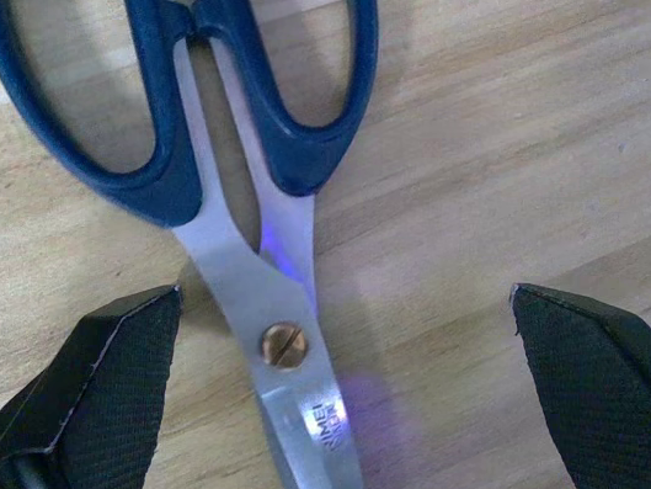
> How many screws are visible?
Just one.
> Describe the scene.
A pair of scissors with dark blue handles and silver blades lies on a light wood-grain surface. Two dark gripper fingers reach in from the lower left and lower right, and a faint purple glow falls on and beside the blades.
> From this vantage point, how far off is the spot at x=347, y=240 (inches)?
4 in
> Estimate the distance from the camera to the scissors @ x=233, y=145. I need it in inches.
4 in
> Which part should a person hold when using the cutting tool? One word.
Handles
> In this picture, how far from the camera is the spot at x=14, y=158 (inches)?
4 in
